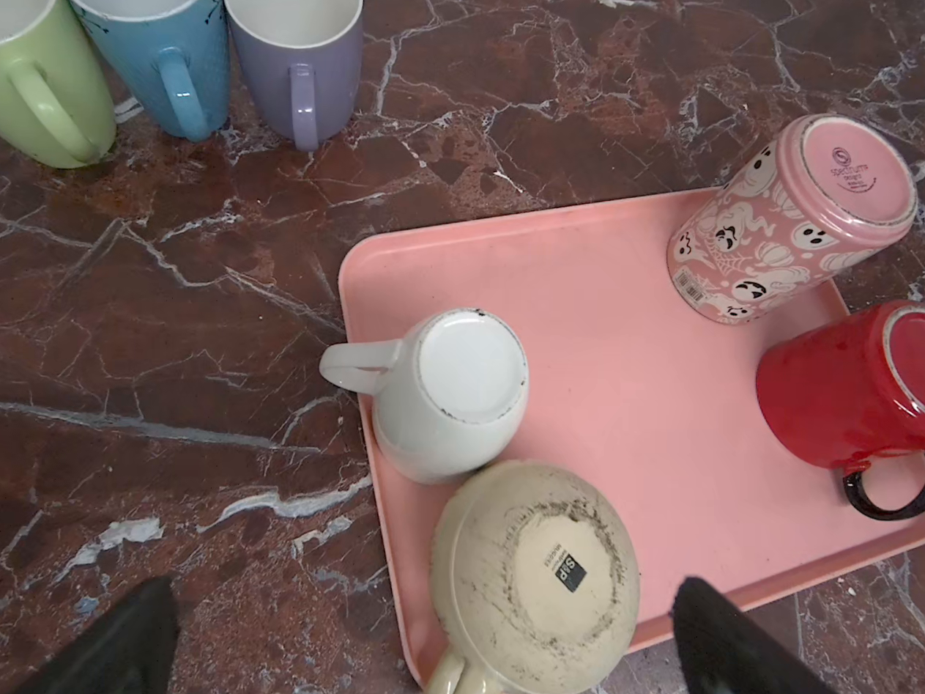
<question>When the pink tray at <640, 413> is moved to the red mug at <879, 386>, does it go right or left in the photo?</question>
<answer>Right.</answer>
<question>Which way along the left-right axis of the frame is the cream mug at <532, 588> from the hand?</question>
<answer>Right.</answer>
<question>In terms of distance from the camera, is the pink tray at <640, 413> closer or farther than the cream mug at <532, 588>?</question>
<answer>Farther.</answer>
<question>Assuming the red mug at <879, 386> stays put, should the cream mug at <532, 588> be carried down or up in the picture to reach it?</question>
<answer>Up.</answer>
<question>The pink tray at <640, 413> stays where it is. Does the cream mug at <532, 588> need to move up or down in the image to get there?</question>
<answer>Up.</answer>
